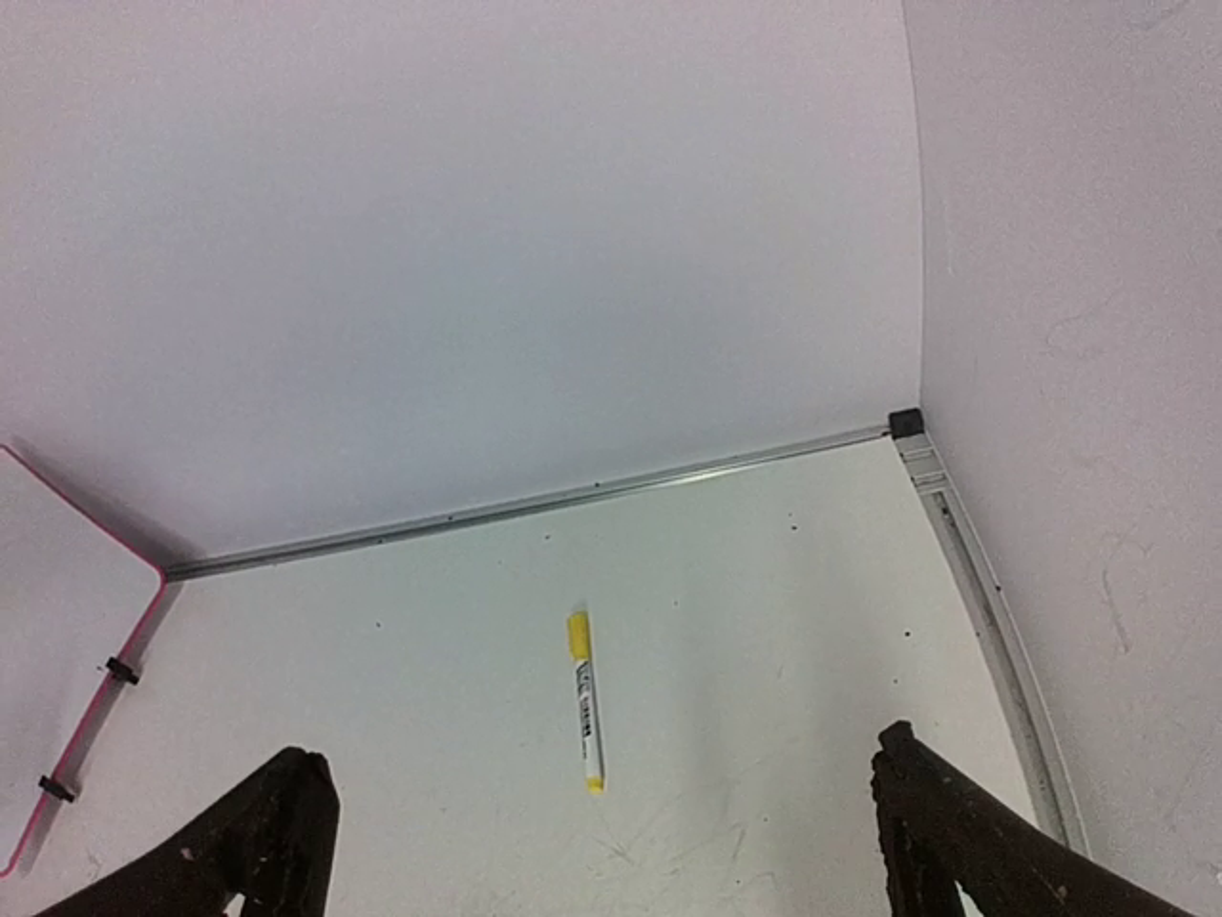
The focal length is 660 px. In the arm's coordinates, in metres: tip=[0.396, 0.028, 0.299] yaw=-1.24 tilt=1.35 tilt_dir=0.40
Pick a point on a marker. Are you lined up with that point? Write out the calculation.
Marker: at (579, 621)
Spot straight below the gripper: below the image
Gap right in the image ≈ -0.099 m
Gap up in the image ≈ 0.258 m
Image right, in the arm's axes = (cos(yaw), sin(yaw)) = (cos(-1.24), sin(-1.24)) = (0.325, -0.946)
Image up, in the arm's axes = (-sin(yaw), cos(yaw)) = (0.946, 0.325)
Move = gap right * image right + gap up * image up = -0.099 * (0.325, -0.946) + 0.258 * (0.946, 0.325) = (0.212, 0.178) m
New position = tip + move = (0.396, 0.028) + (0.212, 0.178) = (0.608, 0.206) m
Length of the move = sqrt(0.212^2 + 0.178^2) = 0.277 m
Lined up (within 0.02 m)? 0.277 >= 0.02, so no
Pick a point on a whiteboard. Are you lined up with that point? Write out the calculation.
Whiteboard: at (778, 612)
Spot straight below the gripper: below the image
Gap right in the image ≈ 0.048 m
Gap up in the image ≈ 0.234 m
Image right, in the arm's axes = (cos(yaw), sin(yaw)) = (cos(-1.24), sin(-1.24)) = (0.325, -0.946)
Image up, in the arm's axes = (-sin(yaw), cos(yaw)) = (0.946, 0.325)
Move = gap right * image right + gap up * image up = 0.048 * (0.325, -0.946) + 0.234 * (0.946, 0.325) = (0.237, 0.031) m
New position = tip + move = (0.396, 0.028) + (0.237, 0.031) = (0.633, 0.059) m
Length of the move = sqrt(0.237^2 + 0.031^2) = 0.239 m
Lined up (within 0.02 m)? 0.239 >= 0.02, so no
